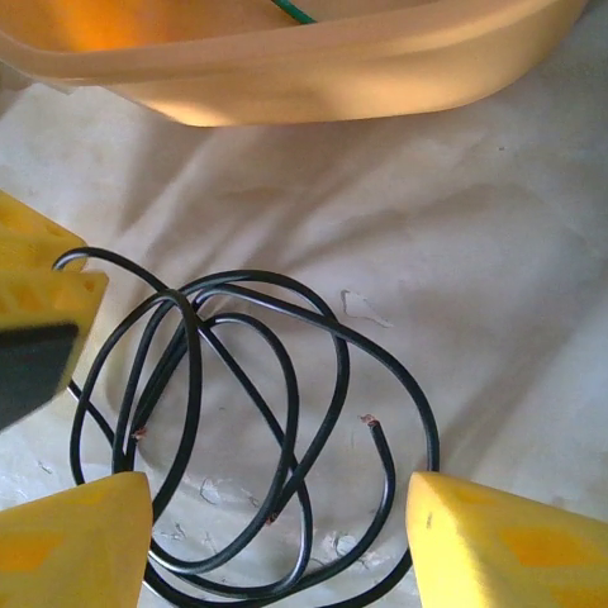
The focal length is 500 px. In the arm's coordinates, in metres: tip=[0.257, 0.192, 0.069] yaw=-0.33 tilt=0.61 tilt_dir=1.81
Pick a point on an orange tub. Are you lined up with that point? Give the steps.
Orange tub: pixel (207, 62)
Where the gripper would land if lowered vertically: (348, 437)
Offset right in the picture ≈ -0.011 m
Offset up in the picture ≈ 0.083 m
Picture right, in the arm's axes = (cos(yaw), sin(yaw)) = (cos(-0.33), sin(-0.33)) = (0.946, -0.324)
Picture up, in the arm's axes = (-sin(yaw), cos(yaw)) = (0.324, 0.946)
Move = offset right · picture right + offset up · picture up = -0.011 · (0.946, -0.324) + 0.083 · (0.324, 0.946) = (0.016, 0.082) m
Goal = tip + move = (0.257, 0.192) + (0.016, 0.082) = (0.273, 0.274) m
Length of the move = √(0.016² + 0.082²) = 0.084 m
Lined up (within 0.02 m)? 0.084 ≥ 0.02, so no
